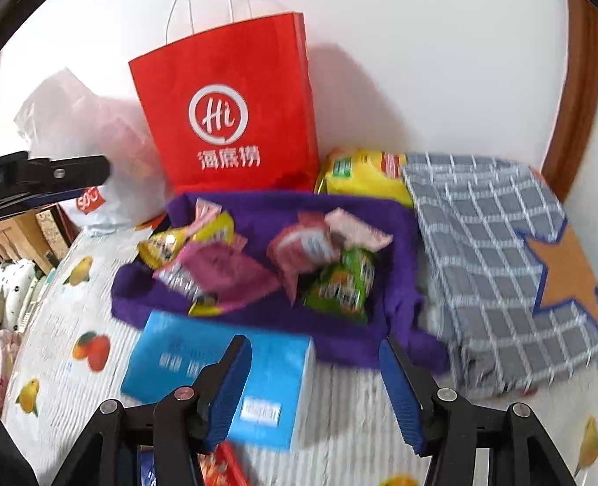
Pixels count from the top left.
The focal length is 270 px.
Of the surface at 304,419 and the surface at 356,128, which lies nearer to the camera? The surface at 304,419.
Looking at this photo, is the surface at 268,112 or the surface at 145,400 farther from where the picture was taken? The surface at 268,112.
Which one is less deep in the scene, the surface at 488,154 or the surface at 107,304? The surface at 107,304.
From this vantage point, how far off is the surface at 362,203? 33.9 centimeters.
